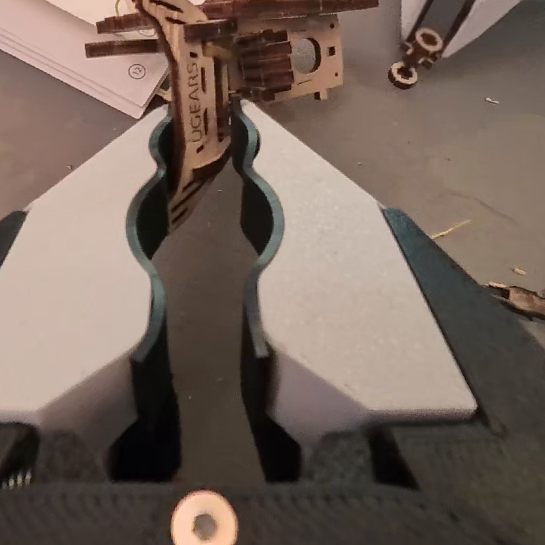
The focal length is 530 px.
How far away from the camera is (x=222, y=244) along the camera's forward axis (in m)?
0.185

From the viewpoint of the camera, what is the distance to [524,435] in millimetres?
70

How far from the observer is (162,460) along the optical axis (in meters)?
0.162

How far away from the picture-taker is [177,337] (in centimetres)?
17.2

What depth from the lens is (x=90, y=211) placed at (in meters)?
0.091

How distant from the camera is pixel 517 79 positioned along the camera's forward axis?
251 mm

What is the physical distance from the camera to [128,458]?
0.522 ft

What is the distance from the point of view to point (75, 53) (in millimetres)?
177
